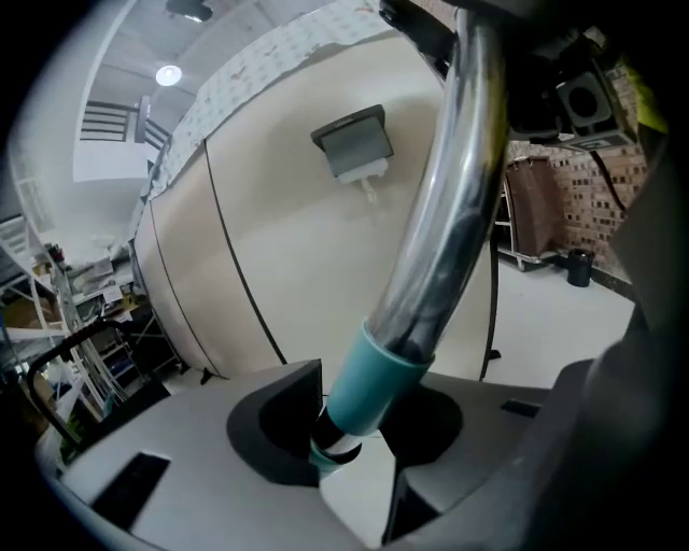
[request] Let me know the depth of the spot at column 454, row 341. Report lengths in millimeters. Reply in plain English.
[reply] The estimated depth of the spot at column 454, row 341 from the camera is 502 millimeters.
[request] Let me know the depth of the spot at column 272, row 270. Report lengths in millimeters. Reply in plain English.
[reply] Along the camera's viewing axis, the spot at column 272, row 270 is 583 millimeters out.
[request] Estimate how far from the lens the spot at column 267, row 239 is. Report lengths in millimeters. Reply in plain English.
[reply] The spot at column 267, row 239 is at a depth of 548 millimeters.
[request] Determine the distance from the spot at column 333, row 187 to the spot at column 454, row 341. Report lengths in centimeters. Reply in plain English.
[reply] The actual distance between the spot at column 333, row 187 and the spot at column 454, row 341 is close to 66.4 centimeters.
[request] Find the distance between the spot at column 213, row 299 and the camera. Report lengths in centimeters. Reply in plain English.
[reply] The z-distance from the camera to the spot at column 213, row 299 is 76.4 centimeters.
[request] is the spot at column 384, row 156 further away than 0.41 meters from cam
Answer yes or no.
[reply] no
